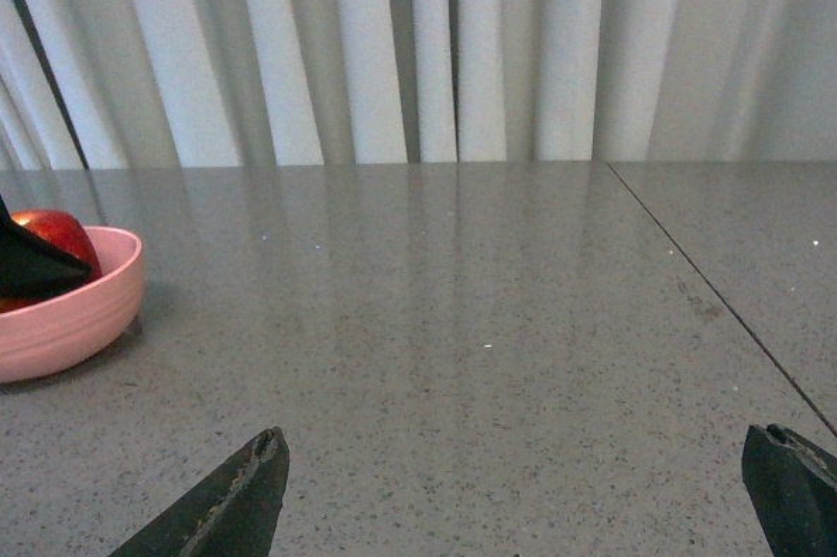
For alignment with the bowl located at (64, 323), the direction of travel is left.
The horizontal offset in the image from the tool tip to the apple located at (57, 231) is 0.247m to the left.
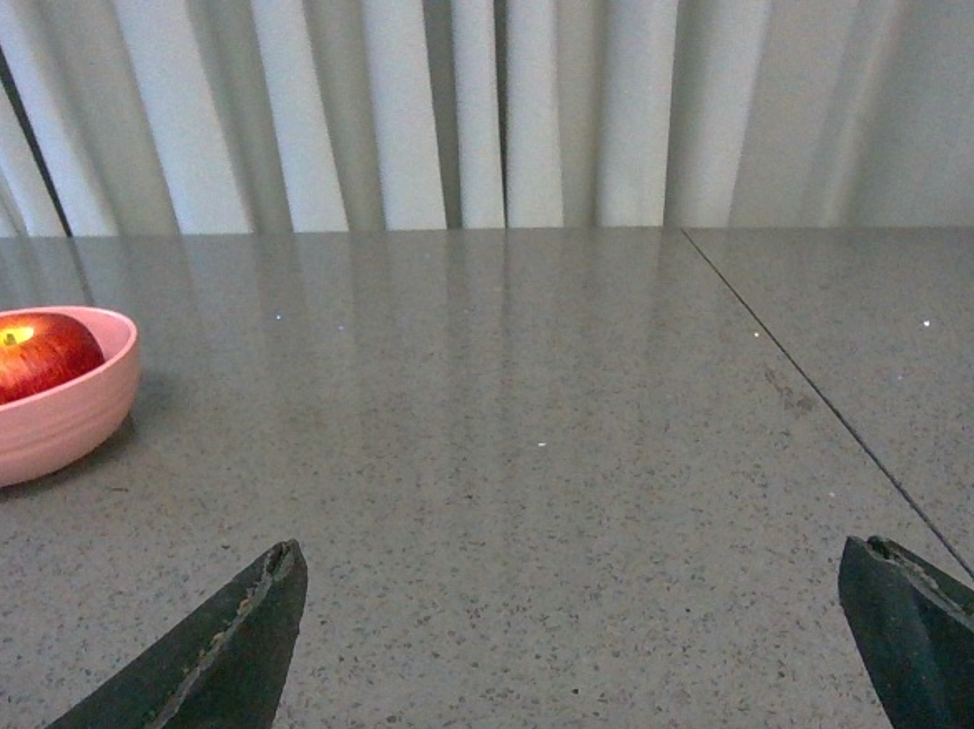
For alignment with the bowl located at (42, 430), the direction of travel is left.
